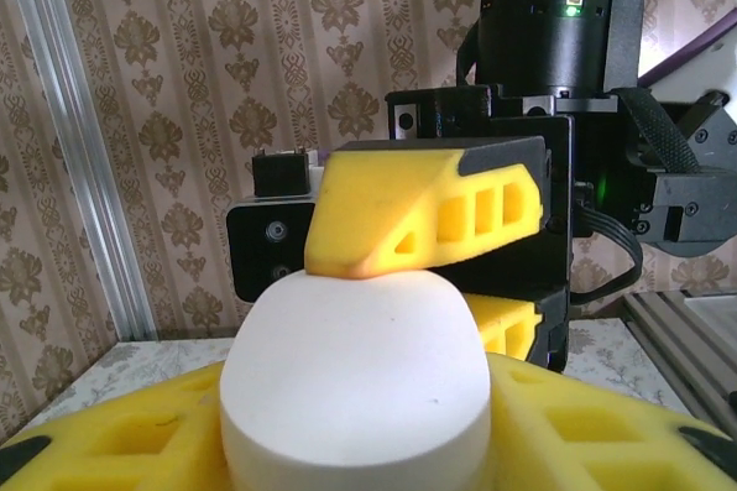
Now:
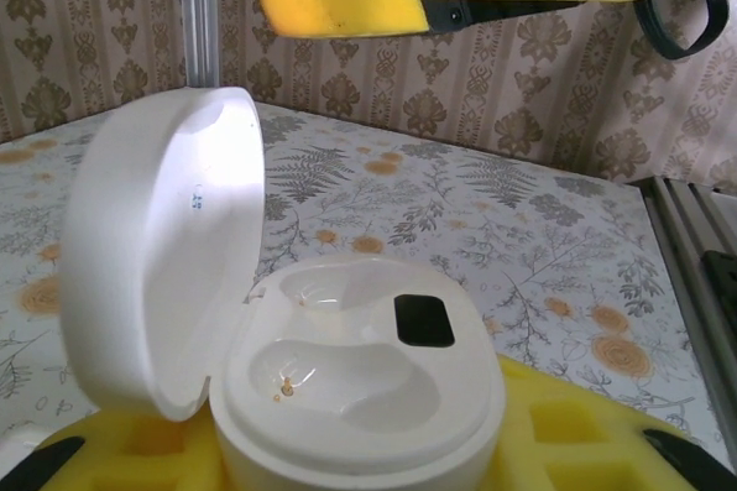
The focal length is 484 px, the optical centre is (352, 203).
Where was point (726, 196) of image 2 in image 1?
[697, 298]
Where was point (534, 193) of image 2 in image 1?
hidden
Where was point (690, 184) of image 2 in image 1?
[659, 293]
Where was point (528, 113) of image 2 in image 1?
hidden
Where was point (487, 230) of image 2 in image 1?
hidden
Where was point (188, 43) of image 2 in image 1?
[110, 296]
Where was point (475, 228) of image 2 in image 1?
hidden
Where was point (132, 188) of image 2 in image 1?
moved
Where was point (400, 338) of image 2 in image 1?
moved
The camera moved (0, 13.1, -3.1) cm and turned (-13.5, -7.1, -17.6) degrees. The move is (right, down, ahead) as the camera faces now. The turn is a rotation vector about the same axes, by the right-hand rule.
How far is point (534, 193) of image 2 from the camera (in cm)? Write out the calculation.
Same point in image 1: hidden, so can't triangulate
Depth by eye ≈ 56.4 cm
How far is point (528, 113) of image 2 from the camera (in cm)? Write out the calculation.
Same point in image 1: hidden, so can't triangulate
Depth by eye ≈ 68.0 cm
